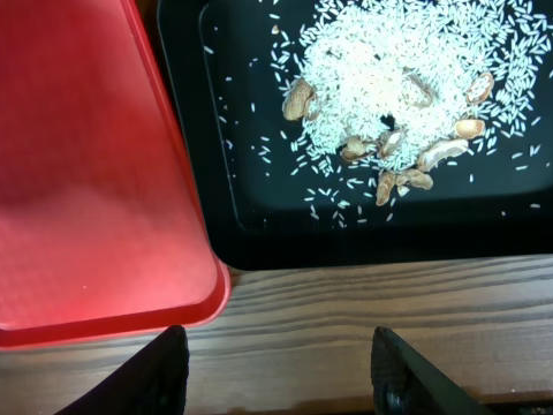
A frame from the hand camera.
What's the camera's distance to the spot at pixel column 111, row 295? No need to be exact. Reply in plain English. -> About 34 cm.
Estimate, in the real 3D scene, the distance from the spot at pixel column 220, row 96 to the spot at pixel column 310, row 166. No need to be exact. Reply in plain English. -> Straight line: 8 cm.
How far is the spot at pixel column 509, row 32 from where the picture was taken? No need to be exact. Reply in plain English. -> Its depth is about 21 cm.
